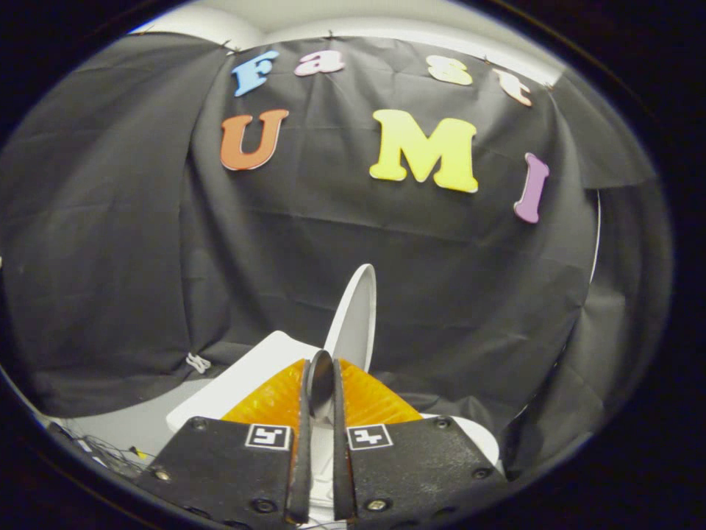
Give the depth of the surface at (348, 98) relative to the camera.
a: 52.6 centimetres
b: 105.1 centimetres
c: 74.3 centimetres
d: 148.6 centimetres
c
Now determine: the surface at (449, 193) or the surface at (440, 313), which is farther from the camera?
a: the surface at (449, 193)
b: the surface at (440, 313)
b
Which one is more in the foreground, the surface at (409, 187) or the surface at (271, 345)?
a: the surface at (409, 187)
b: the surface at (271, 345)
b
